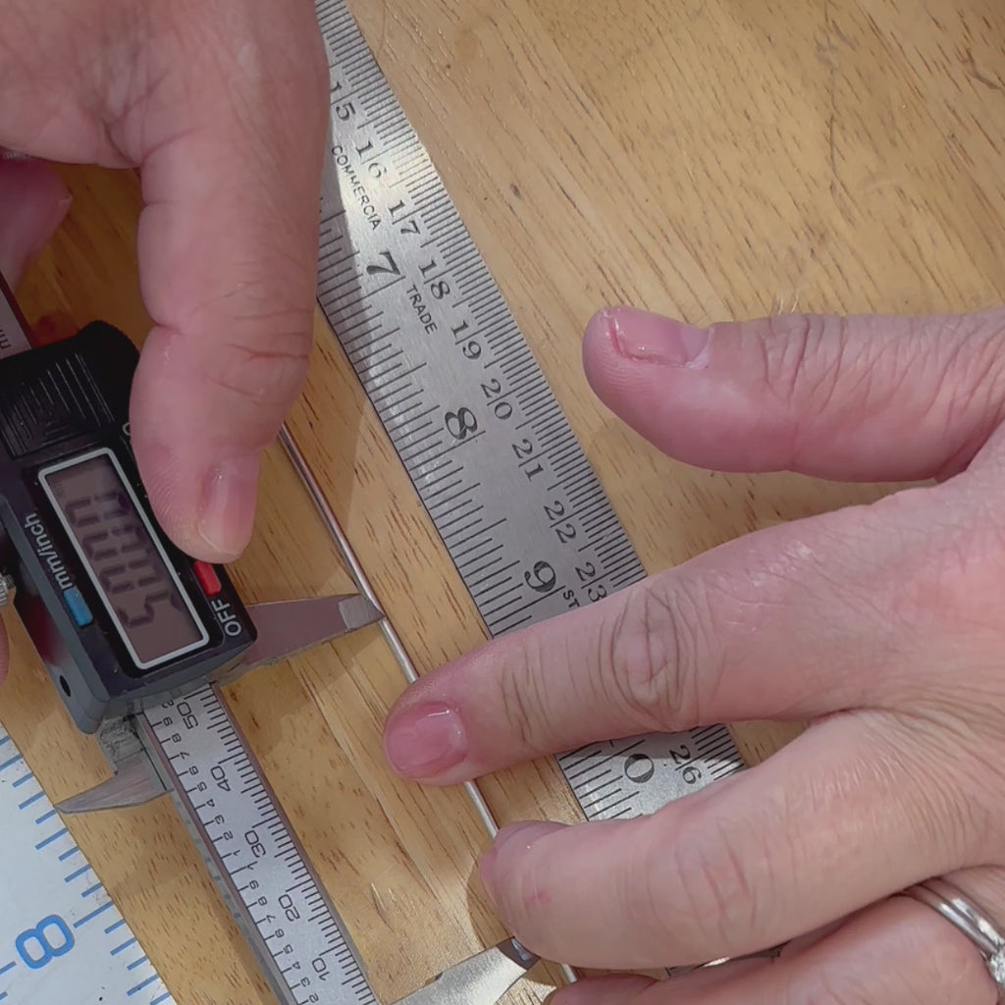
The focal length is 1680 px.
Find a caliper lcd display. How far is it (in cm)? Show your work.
Pixel: (124, 557)
Edge pixels: (72, 459), (176, 657)
Span in pixels = sqrt((176 - 72)**2 + (657 - 459)**2) = 224 px
Physical span ~ 3.1 cm
Depth = focal length * physical span / span in pixels = 1680 * 3.1 / 224 = 23.2 cm
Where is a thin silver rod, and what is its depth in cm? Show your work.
Pixel: (384, 625)
Edge pixels: (284, 424), (573, 982)
Span in pixels = sqrt((573 - 284)**2 + (982 - 424)**2) = 628 px
Physical span ~ 9.5 cm
Depth = focal length * physical span / span in pixels = 1680 * 9.5 / 628 = 25.4 cm
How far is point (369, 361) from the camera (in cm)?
25.5
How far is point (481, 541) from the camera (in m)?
0.253
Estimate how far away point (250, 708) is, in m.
0.251
